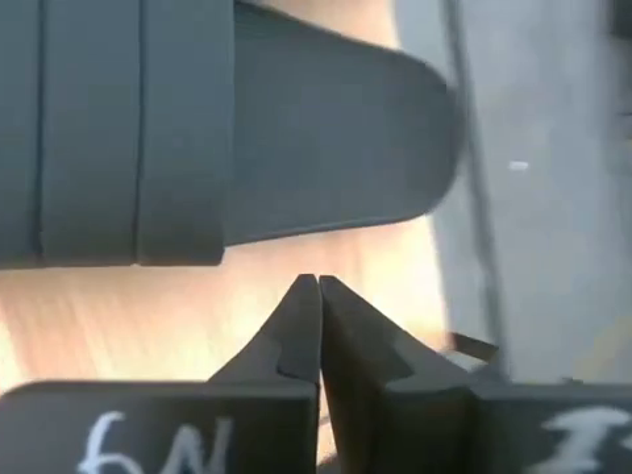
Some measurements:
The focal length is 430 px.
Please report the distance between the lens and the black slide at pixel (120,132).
Maybe 0.10 metres.
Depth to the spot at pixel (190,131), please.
Close to 0.10 metres.
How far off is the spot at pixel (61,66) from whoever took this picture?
It's 0.09 metres away.
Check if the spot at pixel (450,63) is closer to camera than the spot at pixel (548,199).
yes
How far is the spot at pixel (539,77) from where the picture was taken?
Its depth is about 1.86 metres.
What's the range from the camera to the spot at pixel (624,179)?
I'd say 2.24 metres.
